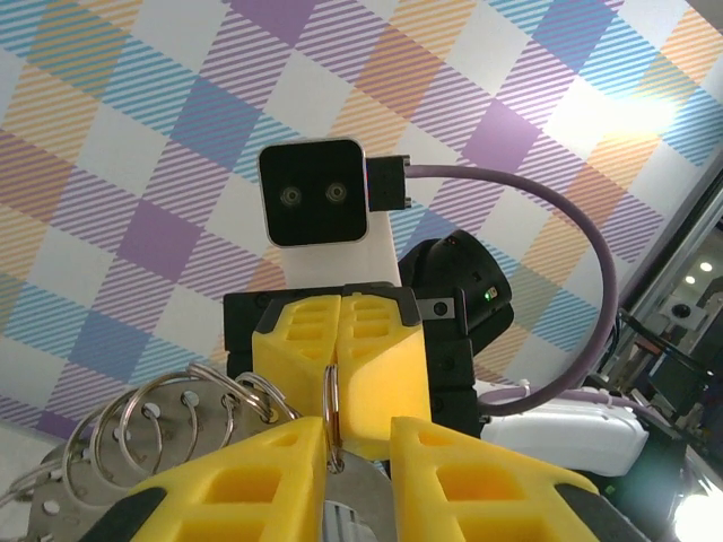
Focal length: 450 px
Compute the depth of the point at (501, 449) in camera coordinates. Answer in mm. 74 millimetres
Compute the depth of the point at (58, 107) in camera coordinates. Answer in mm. 539 millimetres
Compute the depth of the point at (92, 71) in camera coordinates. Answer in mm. 533 millimetres
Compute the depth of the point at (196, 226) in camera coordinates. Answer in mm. 604 millimetres
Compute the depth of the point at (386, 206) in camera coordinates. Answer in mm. 188 millimetres
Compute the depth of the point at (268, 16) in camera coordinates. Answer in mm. 539 millimetres
